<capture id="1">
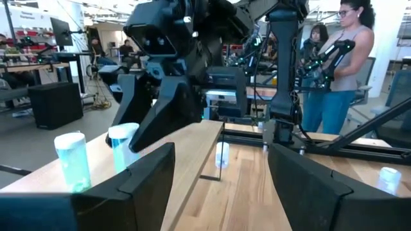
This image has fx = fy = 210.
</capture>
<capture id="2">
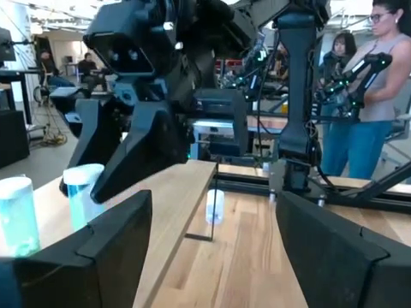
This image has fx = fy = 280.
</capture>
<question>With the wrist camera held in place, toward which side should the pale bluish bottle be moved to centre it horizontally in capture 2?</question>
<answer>Right.</answer>
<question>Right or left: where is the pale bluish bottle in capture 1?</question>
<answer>Left.</answer>
